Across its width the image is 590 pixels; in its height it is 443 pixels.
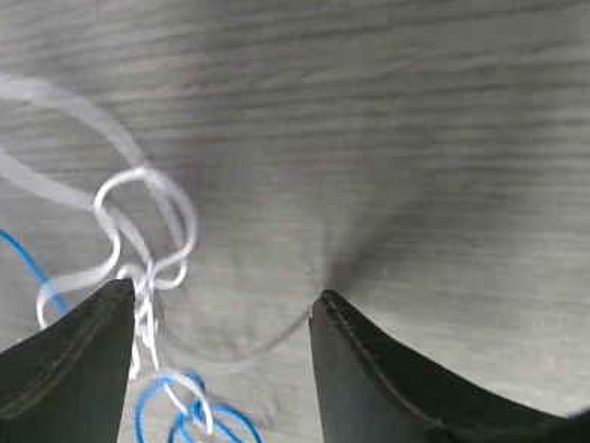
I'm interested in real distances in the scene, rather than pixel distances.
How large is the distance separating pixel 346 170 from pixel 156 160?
50 mm

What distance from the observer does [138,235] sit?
0.169m

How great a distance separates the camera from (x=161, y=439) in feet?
0.817

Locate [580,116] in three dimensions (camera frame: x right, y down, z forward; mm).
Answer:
(47, -18, 104)

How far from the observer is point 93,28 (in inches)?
5.10

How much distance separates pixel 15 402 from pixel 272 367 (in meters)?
0.117

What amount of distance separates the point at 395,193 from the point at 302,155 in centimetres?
2.1

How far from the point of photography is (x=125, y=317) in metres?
0.132

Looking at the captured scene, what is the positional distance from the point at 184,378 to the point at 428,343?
0.096 m

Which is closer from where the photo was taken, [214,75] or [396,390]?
[396,390]

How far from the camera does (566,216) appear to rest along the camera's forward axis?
0.381 ft

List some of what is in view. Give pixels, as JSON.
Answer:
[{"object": "white cable", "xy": [129, 222]}]

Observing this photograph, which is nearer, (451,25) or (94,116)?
(451,25)

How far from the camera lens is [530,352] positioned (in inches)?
5.53

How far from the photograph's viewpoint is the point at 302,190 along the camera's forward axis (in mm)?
136

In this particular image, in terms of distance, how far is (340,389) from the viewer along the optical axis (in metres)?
0.108

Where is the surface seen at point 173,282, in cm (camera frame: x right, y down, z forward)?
(-3.7, 1.8, 17.6)

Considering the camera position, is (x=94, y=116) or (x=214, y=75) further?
(x=94, y=116)
